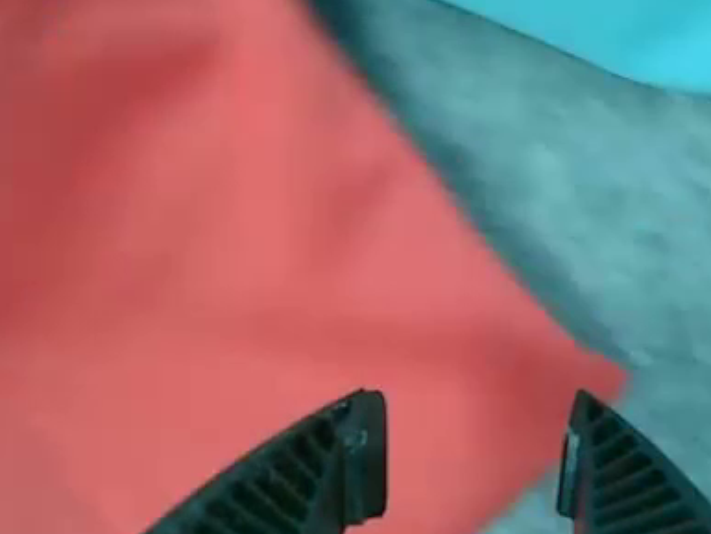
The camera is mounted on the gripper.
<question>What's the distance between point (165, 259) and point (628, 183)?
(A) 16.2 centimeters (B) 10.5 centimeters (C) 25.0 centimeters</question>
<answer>(B) 10.5 centimeters</answer>
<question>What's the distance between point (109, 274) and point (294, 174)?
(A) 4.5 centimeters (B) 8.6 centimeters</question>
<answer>(A) 4.5 centimeters</answer>
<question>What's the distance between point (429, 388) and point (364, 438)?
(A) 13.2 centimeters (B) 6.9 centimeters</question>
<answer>(B) 6.9 centimeters</answer>
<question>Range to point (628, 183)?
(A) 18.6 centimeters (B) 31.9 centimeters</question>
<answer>(A) 18.6 centimeters</answer>
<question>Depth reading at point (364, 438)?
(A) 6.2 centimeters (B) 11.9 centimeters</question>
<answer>(B) 11.9 centimeters</answer>
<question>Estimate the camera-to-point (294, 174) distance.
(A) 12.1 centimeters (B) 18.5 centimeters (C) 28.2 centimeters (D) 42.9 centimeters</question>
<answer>(B) 18.5 centimeters</answer>
